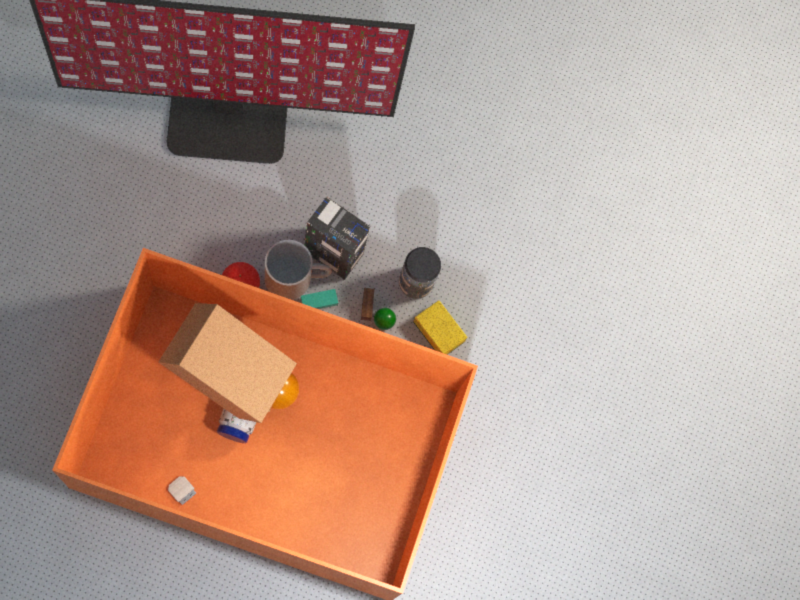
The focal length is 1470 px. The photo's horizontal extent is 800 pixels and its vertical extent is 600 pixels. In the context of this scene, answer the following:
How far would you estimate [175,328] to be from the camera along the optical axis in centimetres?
267.4

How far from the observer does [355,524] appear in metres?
2.61

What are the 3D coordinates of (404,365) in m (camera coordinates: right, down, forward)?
(0.008, 0.117, 2.629)

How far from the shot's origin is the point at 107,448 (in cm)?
260.7

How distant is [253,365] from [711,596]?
3.050ft

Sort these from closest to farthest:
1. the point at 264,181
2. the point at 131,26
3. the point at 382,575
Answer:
1. the point at 131,26
2. the point at 382,575
3. the point at 264,181

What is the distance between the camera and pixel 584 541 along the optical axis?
264.8cm

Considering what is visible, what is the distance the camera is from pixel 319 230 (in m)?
2.57

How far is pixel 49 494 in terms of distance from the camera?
8.466ft

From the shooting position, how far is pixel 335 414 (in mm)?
2661

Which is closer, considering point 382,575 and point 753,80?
point 382,575

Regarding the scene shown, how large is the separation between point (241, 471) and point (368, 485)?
228 millimetres

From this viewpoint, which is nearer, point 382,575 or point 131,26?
point 131,26

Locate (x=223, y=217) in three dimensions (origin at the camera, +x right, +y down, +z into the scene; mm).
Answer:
(-329, -154, 2739)

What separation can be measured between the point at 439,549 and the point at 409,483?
128 mm

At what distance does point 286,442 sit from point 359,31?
2.460 ft

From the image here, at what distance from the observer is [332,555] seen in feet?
8.52

